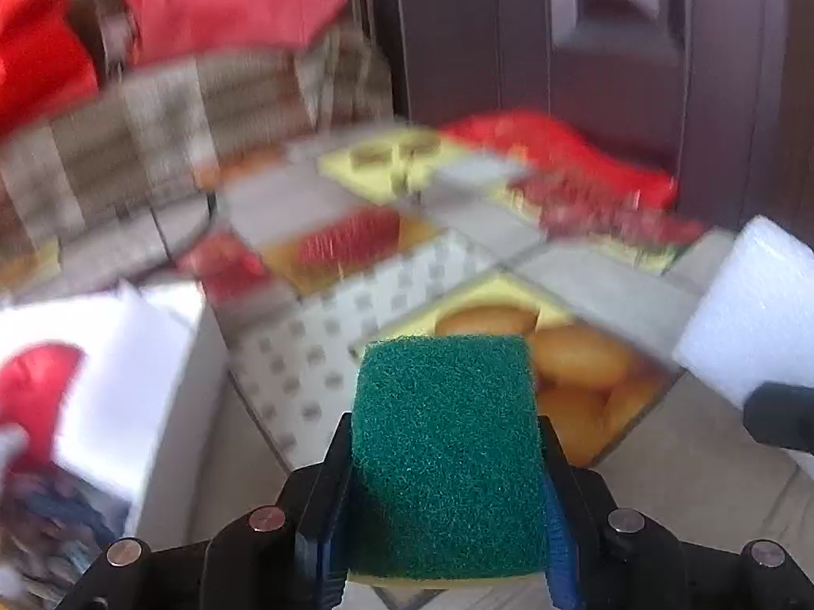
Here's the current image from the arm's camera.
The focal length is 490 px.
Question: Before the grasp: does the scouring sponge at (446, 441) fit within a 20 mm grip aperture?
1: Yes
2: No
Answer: 2

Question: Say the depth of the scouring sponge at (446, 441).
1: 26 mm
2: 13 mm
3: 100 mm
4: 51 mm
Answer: 3

